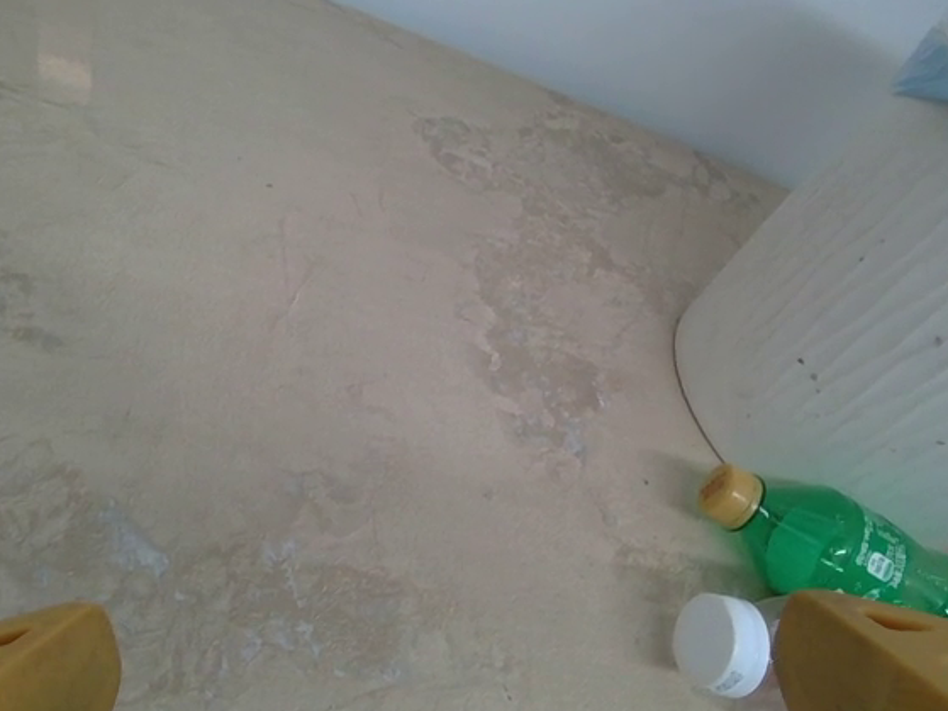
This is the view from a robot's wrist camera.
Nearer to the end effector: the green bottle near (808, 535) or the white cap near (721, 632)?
The white cap
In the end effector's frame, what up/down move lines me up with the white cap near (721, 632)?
0.137 m down
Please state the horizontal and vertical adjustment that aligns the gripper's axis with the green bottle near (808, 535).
0.184 m to the right, then 0.138 m down
